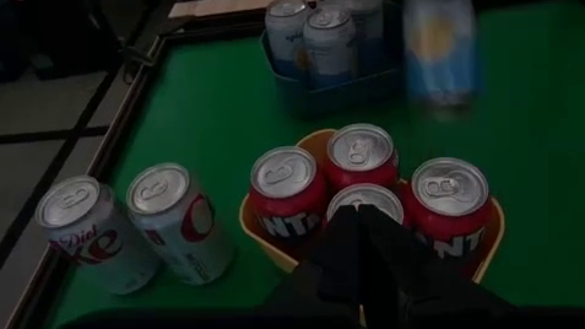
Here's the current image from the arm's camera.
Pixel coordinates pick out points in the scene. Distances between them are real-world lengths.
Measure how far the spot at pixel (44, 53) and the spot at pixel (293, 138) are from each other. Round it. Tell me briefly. Around 258 cm, point to point.
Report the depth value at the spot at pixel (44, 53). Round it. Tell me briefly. Roughly 251 cm.
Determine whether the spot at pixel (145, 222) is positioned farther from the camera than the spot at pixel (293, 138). no
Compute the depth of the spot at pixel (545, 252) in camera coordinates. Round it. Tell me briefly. It's about 37 cm away.
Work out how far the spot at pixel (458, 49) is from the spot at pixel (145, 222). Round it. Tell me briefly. They're about 29 cm apart.
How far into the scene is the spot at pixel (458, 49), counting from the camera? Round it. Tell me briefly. 31 cm from the camera.
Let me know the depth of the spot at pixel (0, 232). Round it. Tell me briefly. It's about 176 cm away.
